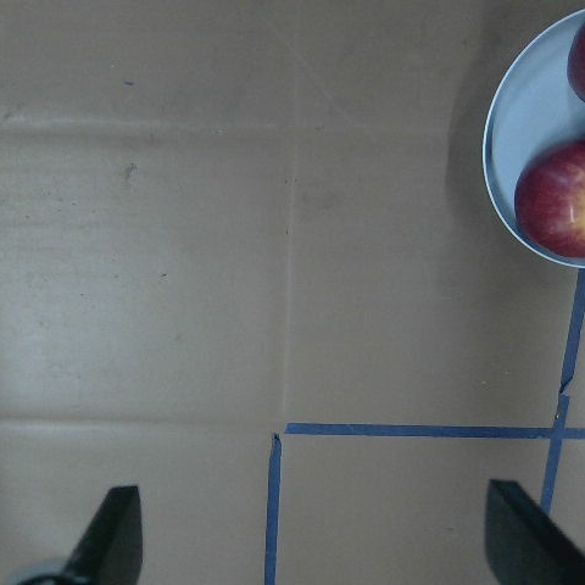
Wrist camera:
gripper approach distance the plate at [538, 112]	0.27 m
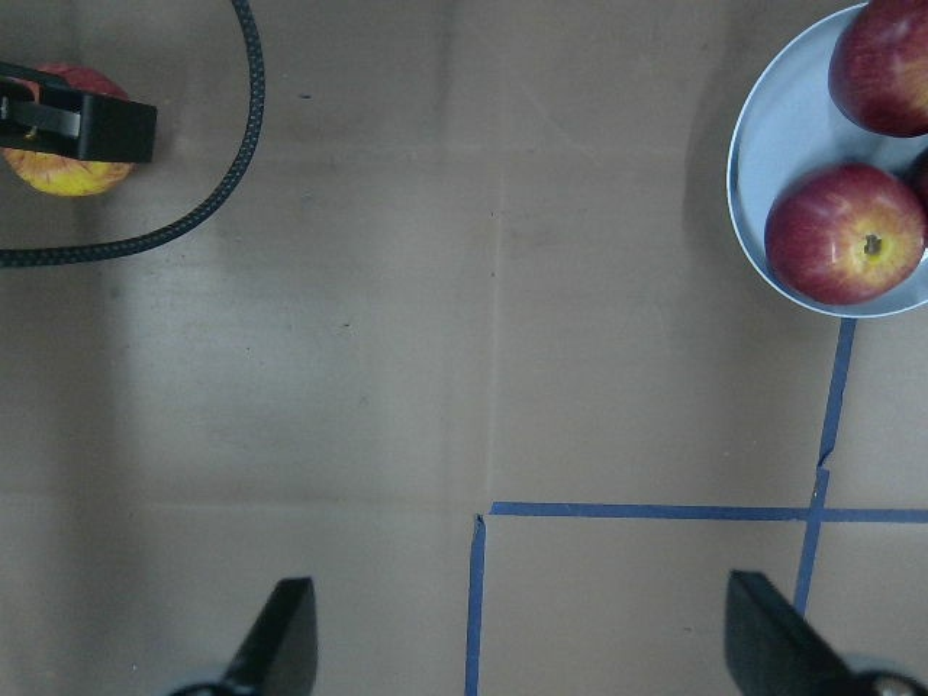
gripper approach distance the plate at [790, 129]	0.26 m
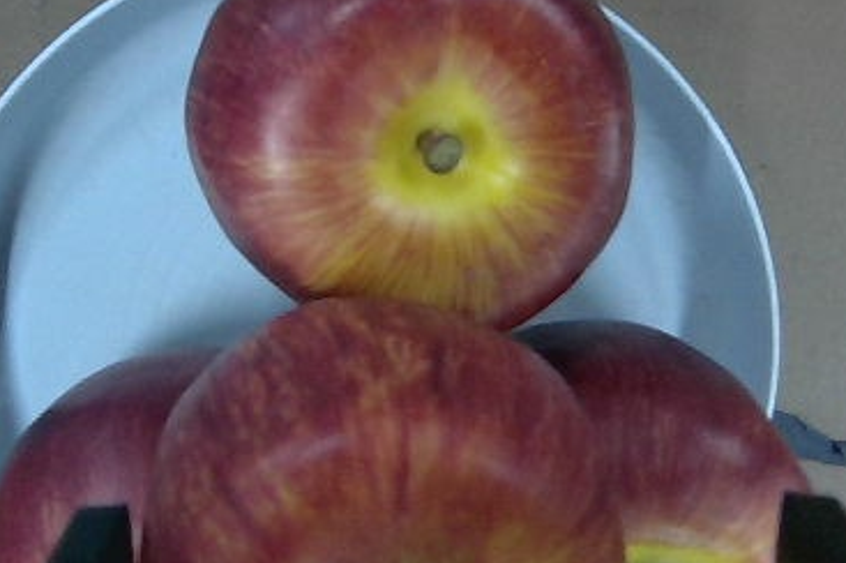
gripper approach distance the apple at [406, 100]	0.01 m
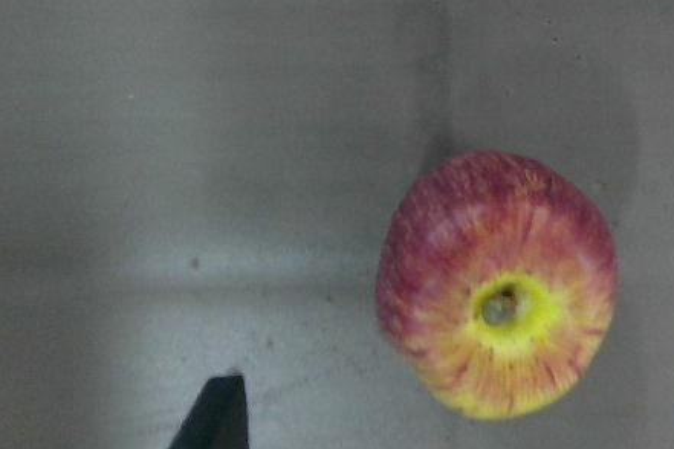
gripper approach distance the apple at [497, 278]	0.02 m
